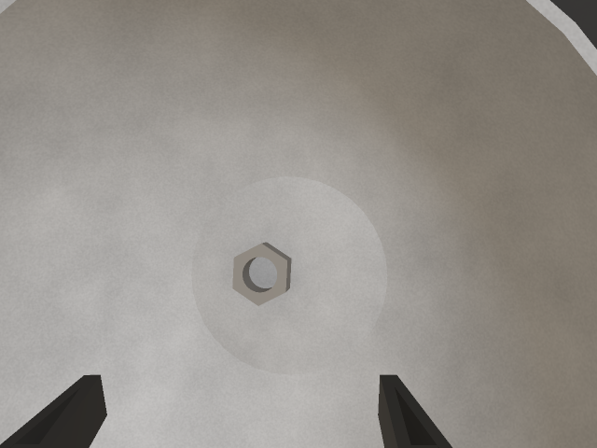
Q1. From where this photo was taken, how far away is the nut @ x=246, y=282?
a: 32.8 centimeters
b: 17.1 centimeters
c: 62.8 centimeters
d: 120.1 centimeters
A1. b

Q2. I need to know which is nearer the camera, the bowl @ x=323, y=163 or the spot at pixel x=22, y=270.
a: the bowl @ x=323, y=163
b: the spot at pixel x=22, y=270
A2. b

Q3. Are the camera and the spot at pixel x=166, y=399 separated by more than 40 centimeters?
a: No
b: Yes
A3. a

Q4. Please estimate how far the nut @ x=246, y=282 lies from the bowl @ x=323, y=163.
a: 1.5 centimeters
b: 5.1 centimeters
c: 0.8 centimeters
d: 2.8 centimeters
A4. b

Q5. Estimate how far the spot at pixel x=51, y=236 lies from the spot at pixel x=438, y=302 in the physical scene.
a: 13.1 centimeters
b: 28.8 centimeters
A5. a

